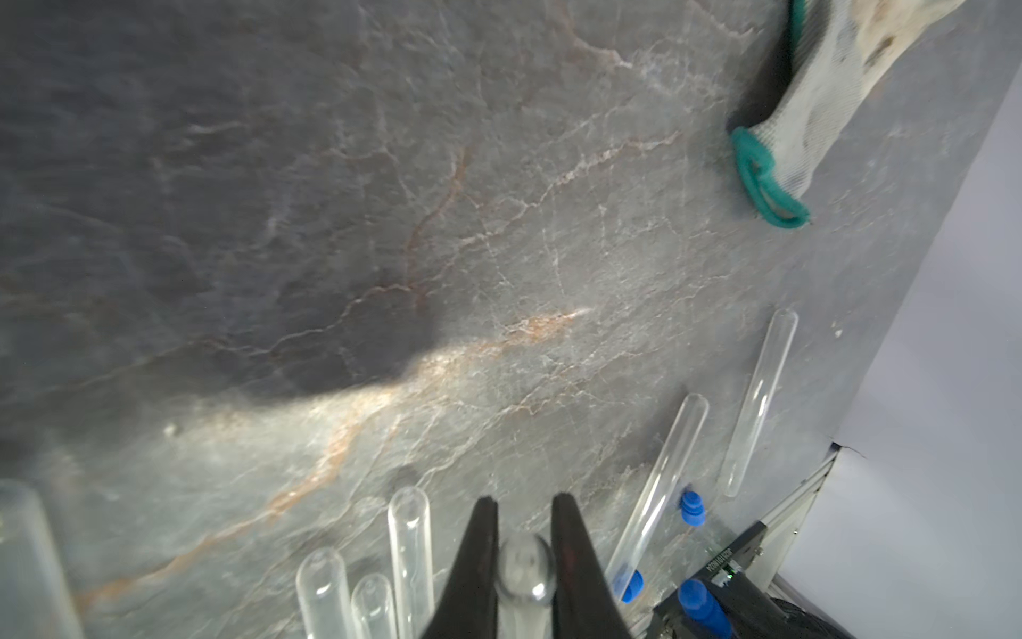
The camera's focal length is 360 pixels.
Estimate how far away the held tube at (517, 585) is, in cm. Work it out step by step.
Physical size ≈ 1.1 cm
Edge pixels: (496, 585), (555, 585)
Size in pixels = 555 − 496 = 59 px
Depth = focal length × physical size ÷ size in pixels = 360 × 1.1 ÷ 59 = 6.7 cm
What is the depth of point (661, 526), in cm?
26.7
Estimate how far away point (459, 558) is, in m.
0.072
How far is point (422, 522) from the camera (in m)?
0.132
